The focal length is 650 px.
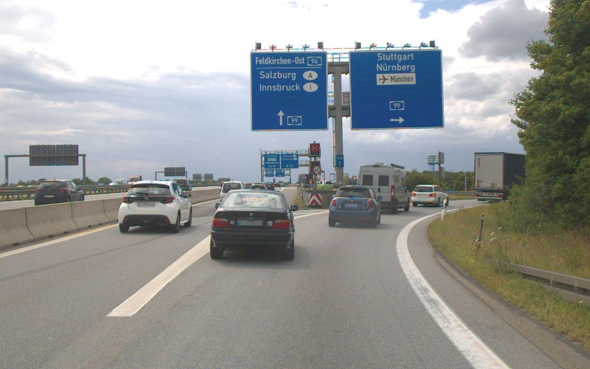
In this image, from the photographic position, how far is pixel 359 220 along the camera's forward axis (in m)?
22.8

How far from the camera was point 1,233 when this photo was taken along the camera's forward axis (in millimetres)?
14627

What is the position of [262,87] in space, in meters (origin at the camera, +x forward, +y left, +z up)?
(48.59, 2.41, 6.90)

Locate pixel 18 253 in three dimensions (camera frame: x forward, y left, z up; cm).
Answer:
(1371, 582, -138)

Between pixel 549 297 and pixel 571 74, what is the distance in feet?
41.5

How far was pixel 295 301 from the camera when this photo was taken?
8543 millimetres

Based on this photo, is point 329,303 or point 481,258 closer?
point 329,303

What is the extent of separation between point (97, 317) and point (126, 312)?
0.37 m

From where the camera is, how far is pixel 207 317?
7.39 metres

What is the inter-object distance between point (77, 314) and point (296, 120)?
41.6 meters

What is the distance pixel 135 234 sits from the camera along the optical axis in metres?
18.7

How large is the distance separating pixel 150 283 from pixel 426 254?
6643 mm

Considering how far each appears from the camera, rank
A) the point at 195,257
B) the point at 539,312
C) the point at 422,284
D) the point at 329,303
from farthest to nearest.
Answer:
1. the point at 195,257
2. the point at 422,284
3. the point at 329,303
4. the point at 539,312

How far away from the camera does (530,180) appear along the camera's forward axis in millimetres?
24429

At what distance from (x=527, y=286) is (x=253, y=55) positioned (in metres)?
41.3

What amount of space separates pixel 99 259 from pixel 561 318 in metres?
8.66

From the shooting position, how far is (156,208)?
18.0 metres

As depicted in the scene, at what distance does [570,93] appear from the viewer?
20.1 meters

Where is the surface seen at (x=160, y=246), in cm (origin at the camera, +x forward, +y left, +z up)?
(1533, 315, -140)

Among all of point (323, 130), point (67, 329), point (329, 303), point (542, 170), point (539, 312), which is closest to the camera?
point (67, 329)

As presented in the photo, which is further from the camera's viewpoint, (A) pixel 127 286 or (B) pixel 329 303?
(A) pixel 127 286

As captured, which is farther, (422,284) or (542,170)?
(542,170)

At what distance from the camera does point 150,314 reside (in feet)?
24.6
